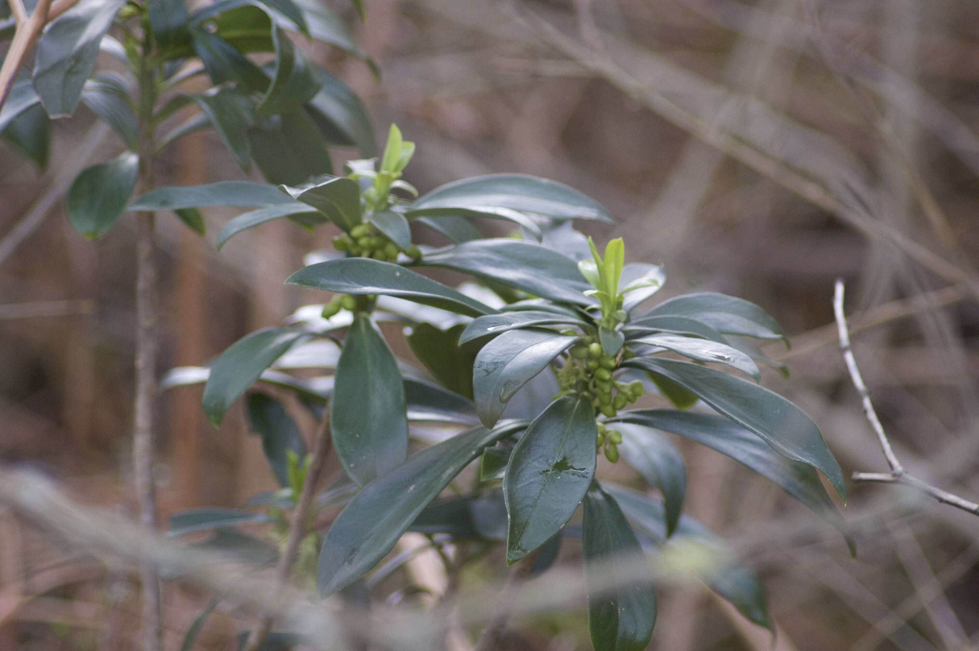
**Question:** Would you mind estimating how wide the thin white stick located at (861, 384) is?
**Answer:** 0.004 m.

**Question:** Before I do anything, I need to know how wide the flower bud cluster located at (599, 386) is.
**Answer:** 0.025 m.

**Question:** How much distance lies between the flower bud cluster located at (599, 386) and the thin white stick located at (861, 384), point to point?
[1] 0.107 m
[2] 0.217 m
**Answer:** [1]

